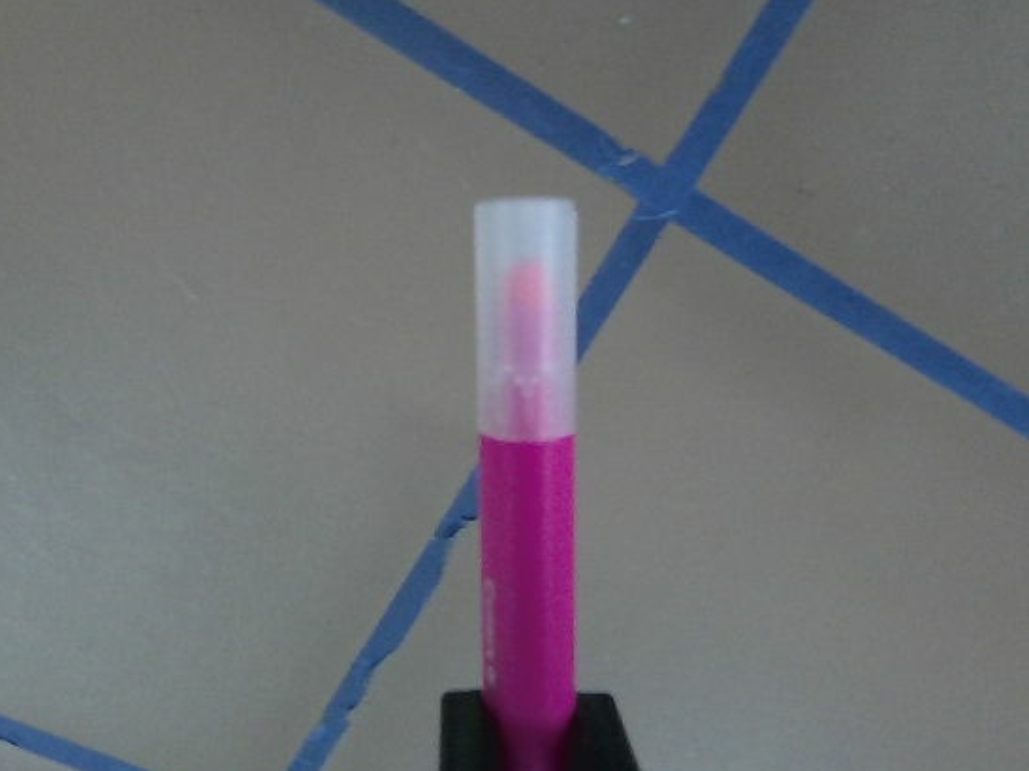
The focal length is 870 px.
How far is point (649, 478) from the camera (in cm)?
25.5
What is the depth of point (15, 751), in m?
0.273
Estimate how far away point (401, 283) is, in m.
0.230
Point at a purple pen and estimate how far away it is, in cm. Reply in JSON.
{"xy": [523, 236], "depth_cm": 13.4}
